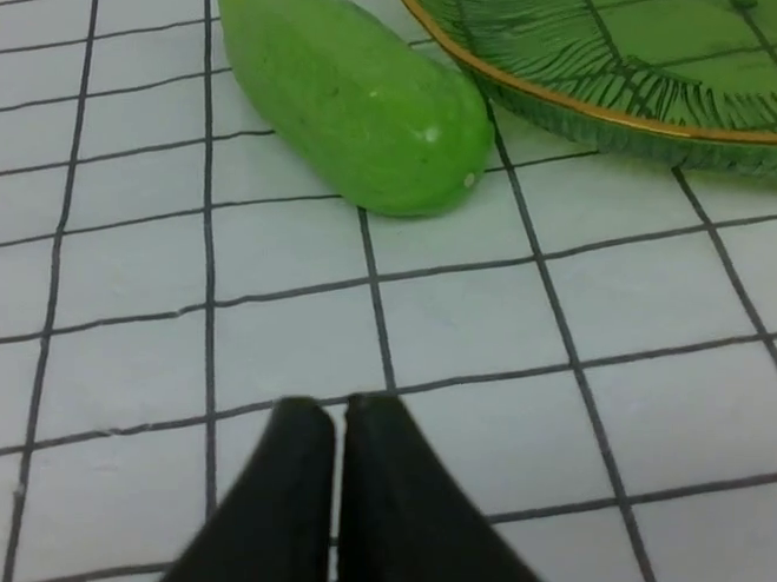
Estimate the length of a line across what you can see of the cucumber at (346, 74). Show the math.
True size ≈ 4.8 cm
Edges: (296, 152), (381, 23)
Size in the image = √((381 - 296)² + (152 - 23)²) = 154 px
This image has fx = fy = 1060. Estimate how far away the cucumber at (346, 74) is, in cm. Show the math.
Distance = focal length × true size / size in the image = 1060 × 4.8 / 154 = 33.0 cm
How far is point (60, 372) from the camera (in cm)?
29.4
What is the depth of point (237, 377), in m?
0.285
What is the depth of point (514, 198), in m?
0.324
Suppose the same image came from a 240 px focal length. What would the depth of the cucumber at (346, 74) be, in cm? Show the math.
Distance = focal length × true size / size in the image = 240 × 4.8 / 154 = 7.5 cm
